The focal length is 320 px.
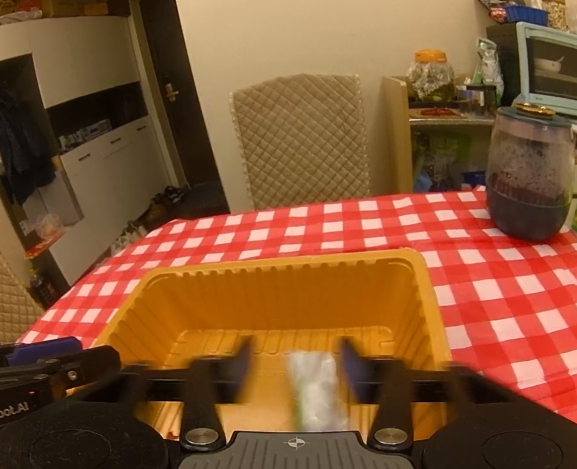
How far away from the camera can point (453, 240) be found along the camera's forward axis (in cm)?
36.1

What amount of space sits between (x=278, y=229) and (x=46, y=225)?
2108 millimetres

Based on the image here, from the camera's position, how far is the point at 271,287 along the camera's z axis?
0.285 m

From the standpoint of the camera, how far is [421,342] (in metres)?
0.189

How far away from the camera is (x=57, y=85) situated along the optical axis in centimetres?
164.5

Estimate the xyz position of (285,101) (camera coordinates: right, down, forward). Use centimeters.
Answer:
(-1.1, -43.2, 98.2)

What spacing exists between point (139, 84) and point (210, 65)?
6.484ft

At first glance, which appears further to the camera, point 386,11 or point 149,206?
point 149,206

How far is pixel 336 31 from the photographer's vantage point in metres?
1.016

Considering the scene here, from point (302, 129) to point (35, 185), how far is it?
1.870m

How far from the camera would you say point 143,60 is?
250.0 cm

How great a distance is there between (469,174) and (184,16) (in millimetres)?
1285

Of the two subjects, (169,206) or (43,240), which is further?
(169,206)

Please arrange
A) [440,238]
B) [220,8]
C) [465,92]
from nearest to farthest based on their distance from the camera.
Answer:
[440,238], [465,92], [220,8]

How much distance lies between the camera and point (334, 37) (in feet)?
3.378

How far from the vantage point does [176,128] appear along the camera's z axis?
296.0cm

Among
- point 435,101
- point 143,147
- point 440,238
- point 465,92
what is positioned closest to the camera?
point 440,238

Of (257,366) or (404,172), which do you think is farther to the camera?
(404,172)

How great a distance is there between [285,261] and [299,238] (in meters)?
0.157

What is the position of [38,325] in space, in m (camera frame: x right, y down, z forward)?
(-0.391, 0.129, 0.373)

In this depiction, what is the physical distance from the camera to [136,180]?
256.4 cm

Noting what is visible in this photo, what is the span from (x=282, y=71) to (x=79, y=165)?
5.471 ft

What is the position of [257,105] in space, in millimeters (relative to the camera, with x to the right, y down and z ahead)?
(-102, -422, 992)
